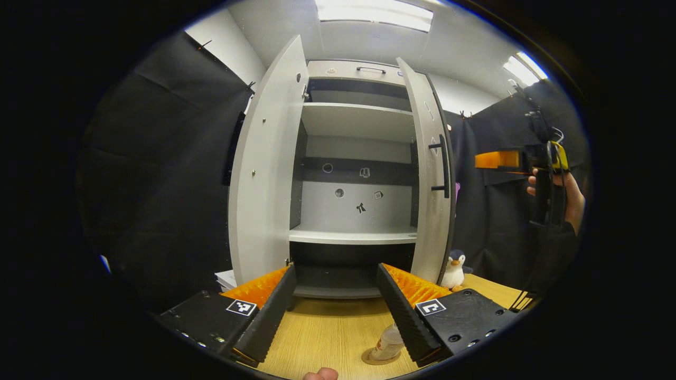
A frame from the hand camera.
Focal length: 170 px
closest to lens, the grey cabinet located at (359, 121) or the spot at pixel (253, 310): the spot at pixel (253, 310)
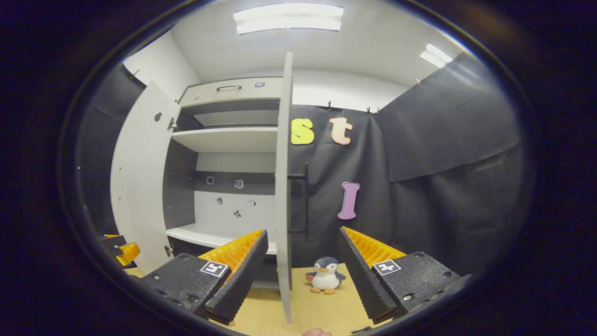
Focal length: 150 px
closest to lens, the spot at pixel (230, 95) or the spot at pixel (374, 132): the spot at pixel (230, 95)
